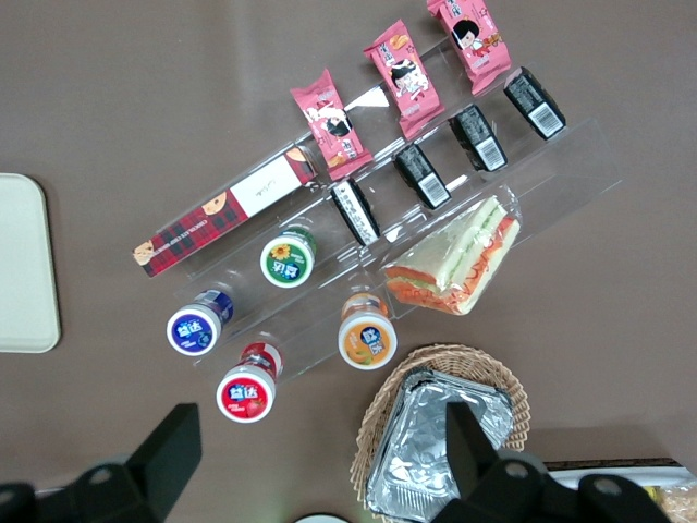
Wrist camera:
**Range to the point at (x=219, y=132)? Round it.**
Approximately 57 centimetres

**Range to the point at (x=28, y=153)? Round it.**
Approximately 58 centimetres

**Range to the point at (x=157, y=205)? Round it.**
Approximately 59 centimetres

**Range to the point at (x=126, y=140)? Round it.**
Approximately 58 centimetres

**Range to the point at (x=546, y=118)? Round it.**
Approximately 44 centimetres

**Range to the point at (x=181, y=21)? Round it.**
Approximately 54 centimetres

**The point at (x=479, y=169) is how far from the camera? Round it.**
Approximately 47 centimetres

